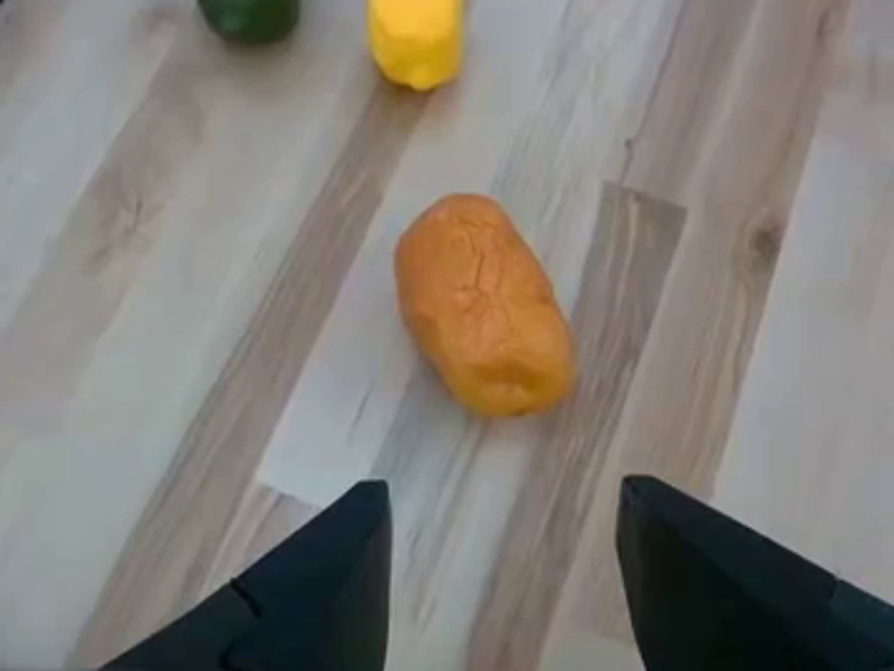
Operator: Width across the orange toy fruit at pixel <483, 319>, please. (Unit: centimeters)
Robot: 5.5 centimeters
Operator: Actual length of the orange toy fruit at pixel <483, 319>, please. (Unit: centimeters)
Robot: 8.9 centimeters
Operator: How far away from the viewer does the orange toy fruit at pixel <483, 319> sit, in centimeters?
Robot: 30.1 centimeters
